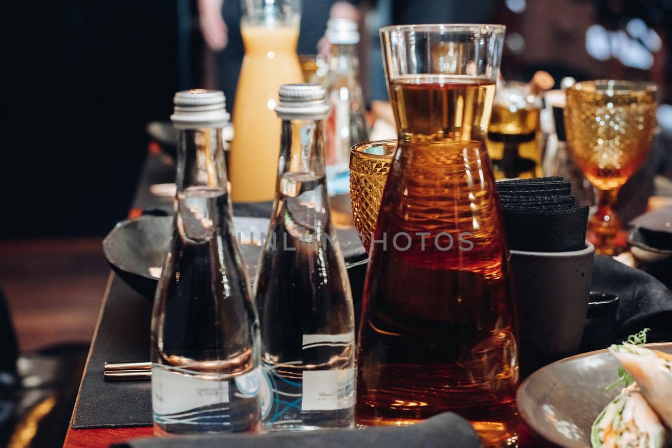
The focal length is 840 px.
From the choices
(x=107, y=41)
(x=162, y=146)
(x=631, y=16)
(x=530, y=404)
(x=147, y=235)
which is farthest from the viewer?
(x=631, y=16)

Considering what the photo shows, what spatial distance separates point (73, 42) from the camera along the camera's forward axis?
141 inches

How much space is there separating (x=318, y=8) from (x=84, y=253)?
1504 millimetres

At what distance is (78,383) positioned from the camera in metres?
1.38

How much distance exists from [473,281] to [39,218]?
136 inches

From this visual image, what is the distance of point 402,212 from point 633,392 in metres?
0.19

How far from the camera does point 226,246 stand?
0.54m

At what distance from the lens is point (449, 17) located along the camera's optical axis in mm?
3699

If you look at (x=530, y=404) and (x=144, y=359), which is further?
(x=144, y=359)

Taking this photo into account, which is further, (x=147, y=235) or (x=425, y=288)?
(x=147, y=235)

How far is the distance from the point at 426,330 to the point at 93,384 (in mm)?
295

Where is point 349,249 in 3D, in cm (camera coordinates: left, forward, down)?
(-1, 83, 3)

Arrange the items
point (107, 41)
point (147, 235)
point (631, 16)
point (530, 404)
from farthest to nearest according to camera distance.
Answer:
1. point (631, 16)
2. point (107, 41)
3. point (147, 235)
4. point (530, 404)

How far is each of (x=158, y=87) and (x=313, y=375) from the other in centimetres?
339

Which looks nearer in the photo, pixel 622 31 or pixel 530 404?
pixel 530 404

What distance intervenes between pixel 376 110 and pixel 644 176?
1.79 feet

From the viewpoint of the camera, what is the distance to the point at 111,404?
2.11ft

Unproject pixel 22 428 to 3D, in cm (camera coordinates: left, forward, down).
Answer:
(46, 123, 30)

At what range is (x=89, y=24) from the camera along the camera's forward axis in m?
3.59

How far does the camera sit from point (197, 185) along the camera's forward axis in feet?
1.65

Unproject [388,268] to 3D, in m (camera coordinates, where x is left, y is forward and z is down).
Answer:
(-0.04, 0.56, 0.03)

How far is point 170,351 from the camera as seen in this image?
521 millimetres

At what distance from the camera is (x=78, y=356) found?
1.51 meters
